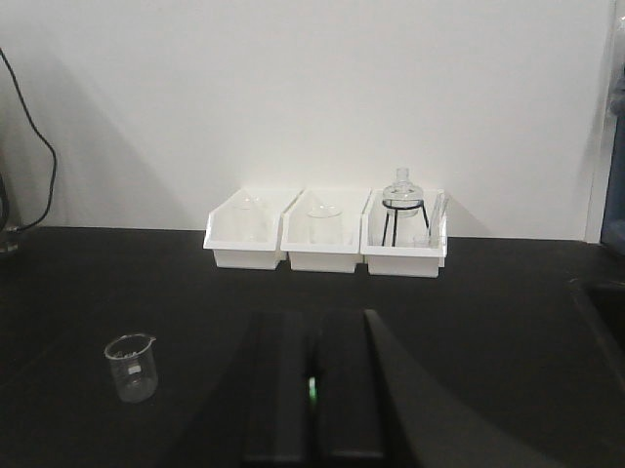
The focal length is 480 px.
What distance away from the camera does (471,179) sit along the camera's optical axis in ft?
3.412

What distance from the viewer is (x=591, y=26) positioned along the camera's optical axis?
2.933ft

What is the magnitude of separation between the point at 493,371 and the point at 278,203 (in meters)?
0.628

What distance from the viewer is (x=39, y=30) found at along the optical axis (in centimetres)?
113.8

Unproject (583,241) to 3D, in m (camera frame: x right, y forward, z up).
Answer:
(0.567, 1.022, -0.048)

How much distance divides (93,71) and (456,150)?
33.62 inches

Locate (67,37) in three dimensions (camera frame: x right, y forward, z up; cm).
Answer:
(-56.9, 112.9, 42.2)

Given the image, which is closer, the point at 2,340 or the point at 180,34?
the point at 2,340

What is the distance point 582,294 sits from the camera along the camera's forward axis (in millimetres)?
821

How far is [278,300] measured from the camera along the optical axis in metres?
0.861

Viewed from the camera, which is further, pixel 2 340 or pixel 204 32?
pixel 204 32

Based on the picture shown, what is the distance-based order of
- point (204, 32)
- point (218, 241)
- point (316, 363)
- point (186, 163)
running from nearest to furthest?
point (316, 363) → point (218, 241) → point (204, 32) → point (186, 163)

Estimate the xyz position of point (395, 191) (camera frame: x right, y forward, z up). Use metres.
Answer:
(0.157, 0.926, 0.052)

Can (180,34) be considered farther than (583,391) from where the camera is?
Yes

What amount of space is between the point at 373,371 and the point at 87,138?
4.186 ft

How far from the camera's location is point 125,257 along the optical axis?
108.5 centimetres

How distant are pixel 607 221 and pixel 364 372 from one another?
3.485 feet

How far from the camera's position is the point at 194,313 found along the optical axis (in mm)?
837

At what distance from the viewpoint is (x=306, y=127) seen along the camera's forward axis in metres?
1.078

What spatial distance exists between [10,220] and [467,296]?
118.8 cm

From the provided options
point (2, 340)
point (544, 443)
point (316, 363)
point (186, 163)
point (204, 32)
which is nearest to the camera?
point (316, 363)

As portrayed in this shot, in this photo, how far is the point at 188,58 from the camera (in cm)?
108.2

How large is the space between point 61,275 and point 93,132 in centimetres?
38.0
